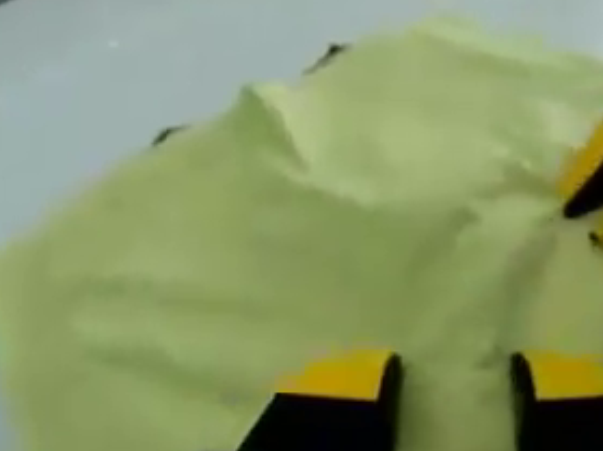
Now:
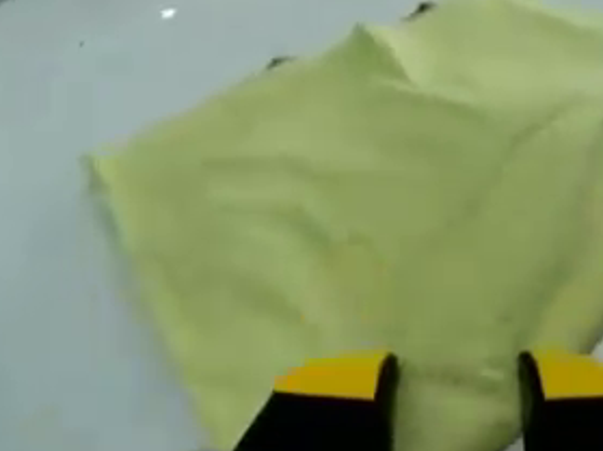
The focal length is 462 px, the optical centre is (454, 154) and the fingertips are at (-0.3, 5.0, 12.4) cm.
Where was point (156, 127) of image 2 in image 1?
[36, 223]
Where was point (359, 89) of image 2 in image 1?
[245, 167]
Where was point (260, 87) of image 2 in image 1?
[142, 170]
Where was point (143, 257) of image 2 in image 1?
[19, 382]
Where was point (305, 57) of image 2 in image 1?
[197, 125]
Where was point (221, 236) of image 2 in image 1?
[98, 353]
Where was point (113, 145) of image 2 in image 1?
out of view
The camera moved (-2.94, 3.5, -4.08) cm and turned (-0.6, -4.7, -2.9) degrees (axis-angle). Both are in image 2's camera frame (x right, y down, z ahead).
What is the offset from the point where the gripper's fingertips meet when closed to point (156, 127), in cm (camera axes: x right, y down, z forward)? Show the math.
Match in image 1: (36, 223)
Lens distortion: too large to triangulate
Estimated depth ≈ 20.8 cm
Right of the camera ≈ -15.8 cm
Down from the camera ≈ -1.4 cm
Offset = (right, down, depth) − fingertips = (-15.8, -1.4, 20.8) − (-0.3, 5.0, 12.4) = (-15.5, -6.4, 8.4) cm
Between the fingers? no
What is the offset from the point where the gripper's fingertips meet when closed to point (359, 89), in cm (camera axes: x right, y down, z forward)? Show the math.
Match in image 1: (245, 167)
Lens distortion: too large to triangulate
Estimated depth ≈ 24.5 cm
Right of the camera = (x − centre x) × depth / focal length = (359 − 454) × 24.5 / 462 = -5.0 cm
Down from the camera = (y − centre y) × depth / focal length = (89 − 154) × 24.5 / 462 = -3.4 cm
Offset = (right, down, depth) − fingertips = (-5.0, -3.4, 24.5) − (-0.3, 5.0, 12.4) = (-4.7, -8.4, 12.1) cm
Between the fingers? no
